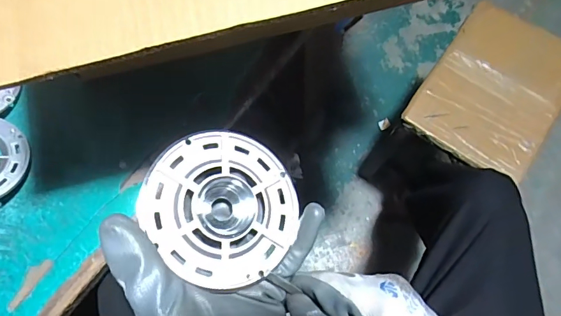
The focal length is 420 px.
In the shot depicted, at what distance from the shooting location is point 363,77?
130.9 cm

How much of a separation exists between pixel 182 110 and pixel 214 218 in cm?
20.6

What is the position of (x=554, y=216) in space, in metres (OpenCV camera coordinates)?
(0.747, 0.159, 1.134)

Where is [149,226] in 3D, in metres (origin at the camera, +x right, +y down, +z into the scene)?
(-0.084, 0.044, 0.269)

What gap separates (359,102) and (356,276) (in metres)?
1.041

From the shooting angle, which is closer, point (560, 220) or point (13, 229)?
point (13, 229)

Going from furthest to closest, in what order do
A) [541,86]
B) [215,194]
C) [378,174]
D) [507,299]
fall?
[378,174], [541,86], [507,299], [215,194]

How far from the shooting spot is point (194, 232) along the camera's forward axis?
0.916ft

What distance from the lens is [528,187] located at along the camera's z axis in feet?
3.804

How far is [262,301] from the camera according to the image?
287 mm

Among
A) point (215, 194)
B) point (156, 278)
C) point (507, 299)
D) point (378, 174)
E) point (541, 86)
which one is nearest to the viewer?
point (156, 278)

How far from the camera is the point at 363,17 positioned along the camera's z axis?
138.7cm

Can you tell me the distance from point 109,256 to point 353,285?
15.1 cm

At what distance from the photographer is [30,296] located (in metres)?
0.408

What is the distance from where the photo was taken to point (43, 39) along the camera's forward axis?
246mm

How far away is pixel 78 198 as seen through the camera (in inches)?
16.96

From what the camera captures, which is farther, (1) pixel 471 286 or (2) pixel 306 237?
(1) pixel 471 286

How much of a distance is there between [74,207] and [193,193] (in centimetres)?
21.0

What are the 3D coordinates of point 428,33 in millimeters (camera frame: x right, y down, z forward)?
(480, -404, 1352)

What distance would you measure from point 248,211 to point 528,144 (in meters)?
0.643

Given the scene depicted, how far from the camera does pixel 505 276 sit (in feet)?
1.680

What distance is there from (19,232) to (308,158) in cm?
81.8

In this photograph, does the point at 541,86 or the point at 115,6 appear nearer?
the point at 115,6
